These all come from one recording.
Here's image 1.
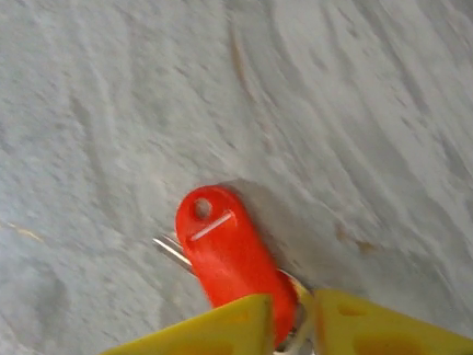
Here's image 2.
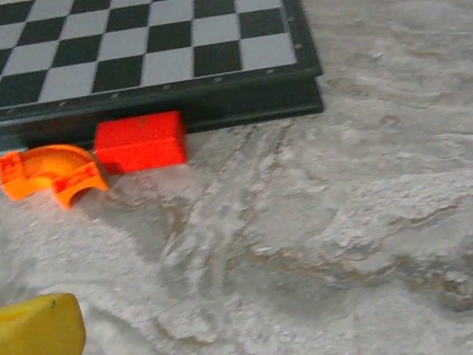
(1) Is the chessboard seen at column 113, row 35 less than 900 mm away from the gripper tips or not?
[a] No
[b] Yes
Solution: b
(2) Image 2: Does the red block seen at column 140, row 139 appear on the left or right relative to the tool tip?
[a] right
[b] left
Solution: b
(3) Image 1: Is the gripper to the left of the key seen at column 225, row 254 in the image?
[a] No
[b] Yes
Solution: a
